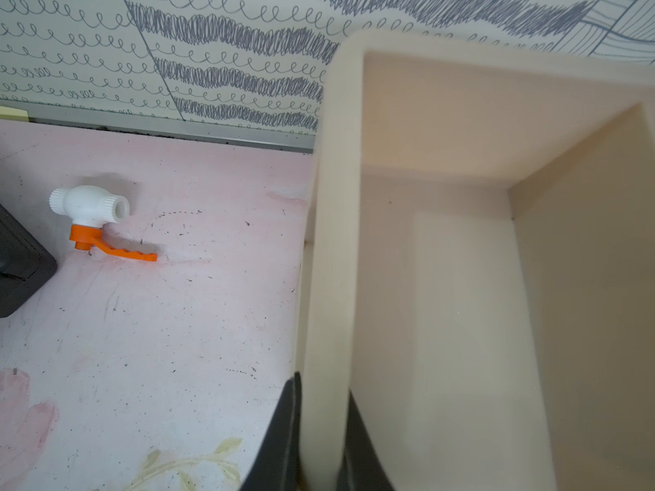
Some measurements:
> What depth does the camera see the spot at [217, 407] at in cm? Just the number.
29.2
> In this photo, does the spot at [50, 238] lie less than 50 centimetres from the point the shot was taken from?
yep
> Please tell me the depth of the spot at [133, 59] as seen from the camera. [cm] Just the number.
29.4
> Estimate the distance between the camera and the spot at [134, 35]. [cm] Just the number.
26.8
> What's the z-distance of the spot at [283, 396] from the camera in cm? Just the number.
7.2
> I'd like the distance from the camera to the spot at [158, 73]. [cm] Just the number.
31.2
> How much distance separates the camera from the spot at [339, 430] in cm? Just the number.
6.5
